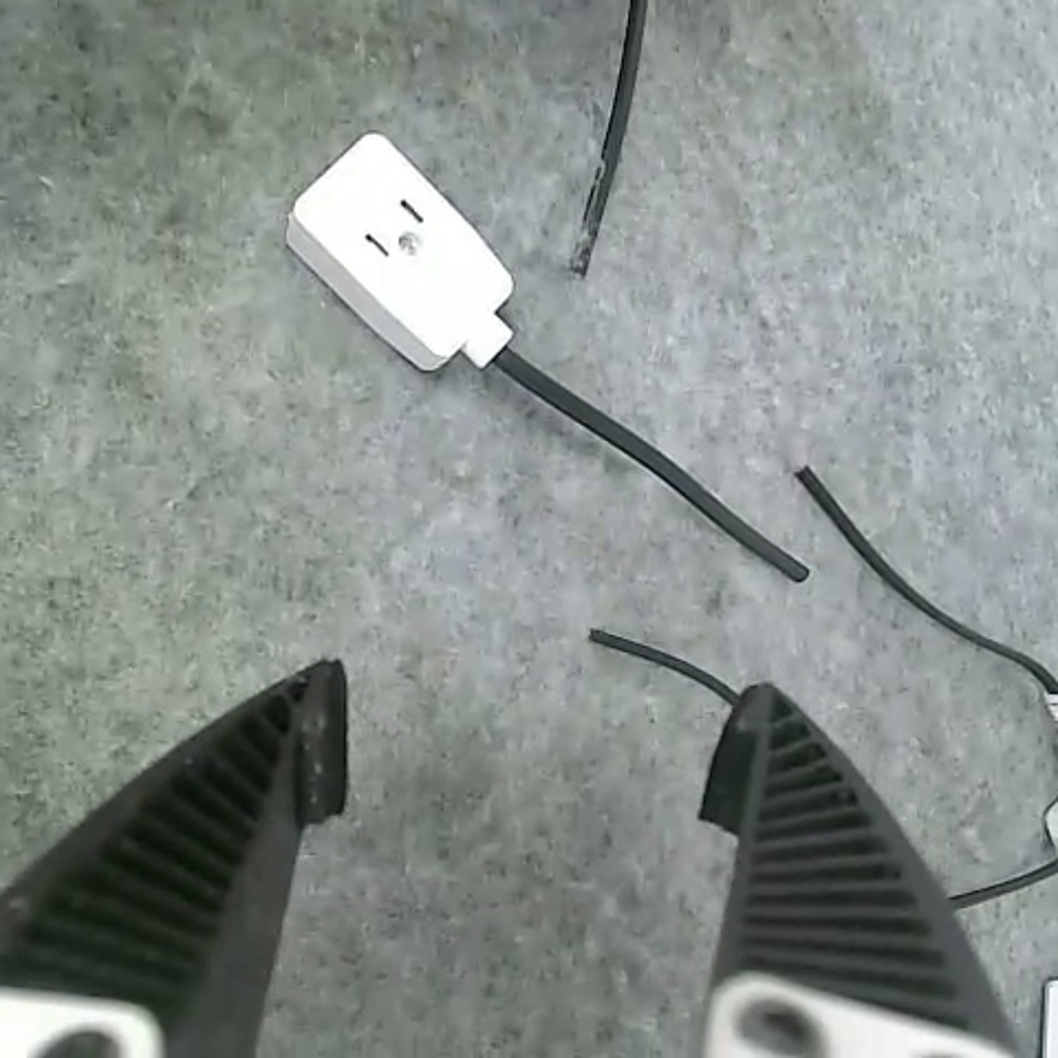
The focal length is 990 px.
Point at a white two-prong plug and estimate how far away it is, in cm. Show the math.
Location: (373, 225)
Opposite edges: (321, 176), (497, 352)
Size in the image = √((497 - 321)² + (352 - 176)²) = 249 px
Actual size ≈ 5.7 cm
Distance from the camera = focal length · actual size / size in the image = 990 · 5.7 / 249 = 22.7 cm
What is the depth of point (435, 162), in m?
0.257
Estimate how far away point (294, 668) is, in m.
0.237
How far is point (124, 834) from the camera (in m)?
0.095
